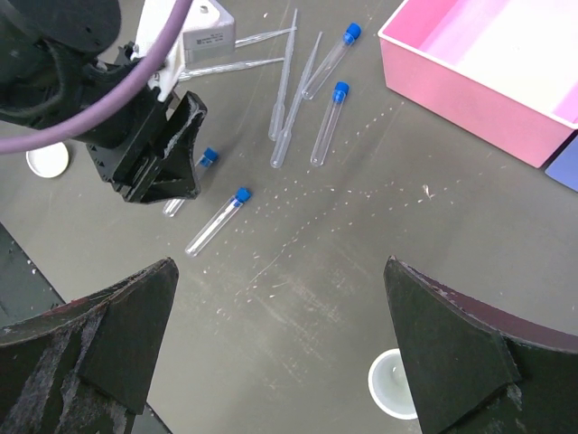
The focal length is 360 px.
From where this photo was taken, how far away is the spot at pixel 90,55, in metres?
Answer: About 0.166 metres
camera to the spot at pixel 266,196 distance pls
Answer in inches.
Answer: About 13.7 inches
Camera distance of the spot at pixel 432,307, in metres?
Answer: About 0.104 metres
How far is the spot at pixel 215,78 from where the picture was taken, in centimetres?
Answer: About 40.4 centimetres
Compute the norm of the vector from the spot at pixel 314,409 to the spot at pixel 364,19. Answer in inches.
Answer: About 14.6 inches
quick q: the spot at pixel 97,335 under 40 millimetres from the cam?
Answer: No
